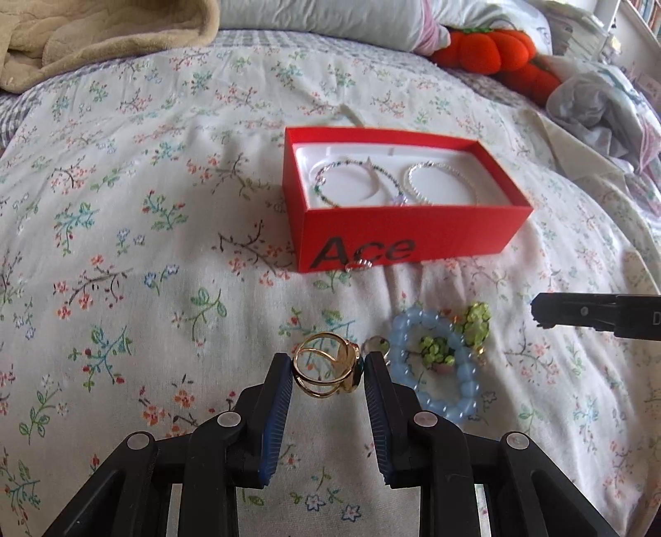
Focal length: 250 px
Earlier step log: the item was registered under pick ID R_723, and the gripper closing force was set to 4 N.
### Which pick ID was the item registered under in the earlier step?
The item was registered under pick ID R_723.

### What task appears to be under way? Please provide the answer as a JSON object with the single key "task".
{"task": "picking up jewellery, possibly to place it in the box"}

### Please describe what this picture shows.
A gripper holds a gold-coloured ring above a floral-patterned bed cover, with a red box containing bracelets and several other pieces of jewellery nearby.

### In this picture, how far from the camera is the red box seen at (405, 235), in mm? Format: JSON
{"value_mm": 191}

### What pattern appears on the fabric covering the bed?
The fabric has a pattern of small flowers and leafy sprigs.

### Can you tell how far point (212, 269) is from the camera, in mm? Format: JSON
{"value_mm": 179}

### Compare the depth of point (343, 377) and point (509, 268). Which is farther? Format: JSON
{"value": "point (509, 268)"}

